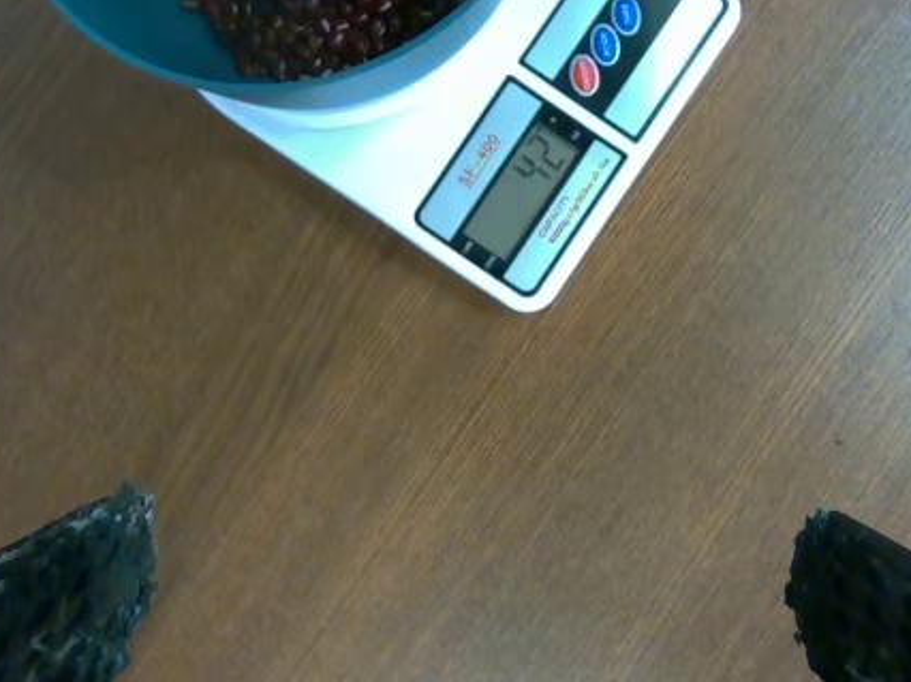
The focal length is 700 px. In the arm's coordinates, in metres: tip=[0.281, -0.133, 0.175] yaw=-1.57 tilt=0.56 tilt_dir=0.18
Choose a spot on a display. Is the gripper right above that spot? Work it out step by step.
Display: at (537, 167)
Going straight down, the gripper lands at: (533, 424)
Gap right in the image ≈ 0.002 m
Gap up in the image ≈ 0.099 m
Image right, in the arm's axes = (cos(yaw), sin(yaw)) = (cos(-1.57), sin(-1.57)) = (0.001, -1.000)
Image up, in the arm's axes = (-sin(yaw), cos(yaw)) = (1.000, 0.001)
Move = gap right × image right + gap up × image up = 0.002 × (0.001, -1.000) + 0.099 × (1.000, 0.001) = (0.099, -0.002) m
Target = tip + move = (0.281, -0.133) + (0.099, -0.002) = (0.380, -0.135) m
Distance to move = √(0.099² + (-0.002)²) = 0.099 m
Lined up (within 0.02 m)? 0.099 ≥ 0.02, so no
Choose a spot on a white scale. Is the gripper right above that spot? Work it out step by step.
White scale: at (495, 165)
Going straight down, the gripper lands at: (533, 424)
Gap right in the image ≈ -0.014 m
Gap up in the image ≈ 0.100 m
Image right, in the arm's axes = (cos(yaw), sin(yaw)) = (cos(-1.57), sin(-1.57)) = (0.001, -1.000)
Image up, in the arm's axes = (-sin(yaw), cos(yaw)) = (1.000, 0.001)
Move = gap right × image right + gap up × image up = -0.014 × (0.001, -1.000) + 0.100 × (1.000, 0.001) = (0.100, 0.014) m
Target = tip + move = (0.281, -0.133) + (0.100, 0.014) = (0.381, -0.119) m
Distance to move = √(0.100² + 0.014²) = 0.101 m
Lined up (within 0.02 m)? 0.101 ≥ 0.02, so no
